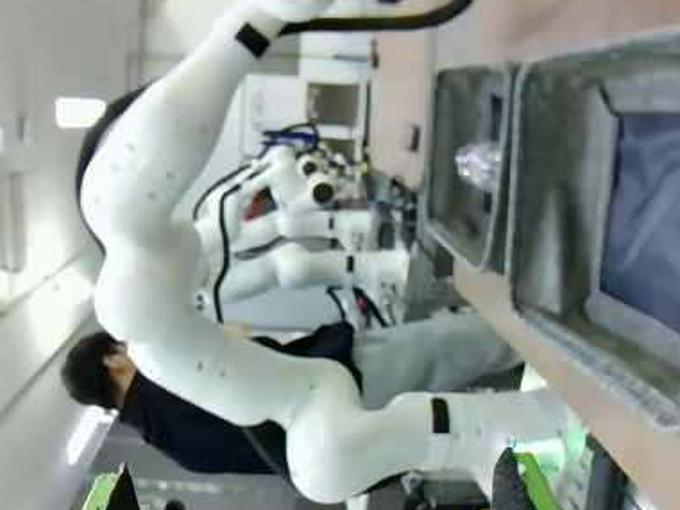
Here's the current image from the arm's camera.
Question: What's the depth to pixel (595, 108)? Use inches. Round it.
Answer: 21 in

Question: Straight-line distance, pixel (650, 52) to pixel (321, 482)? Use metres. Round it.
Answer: 0.63 m

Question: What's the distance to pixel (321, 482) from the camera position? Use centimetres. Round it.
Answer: 80 cm

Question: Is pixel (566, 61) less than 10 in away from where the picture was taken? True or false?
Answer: false

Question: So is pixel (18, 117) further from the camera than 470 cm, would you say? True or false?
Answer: false

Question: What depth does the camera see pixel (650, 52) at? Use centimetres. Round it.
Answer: 38 cm

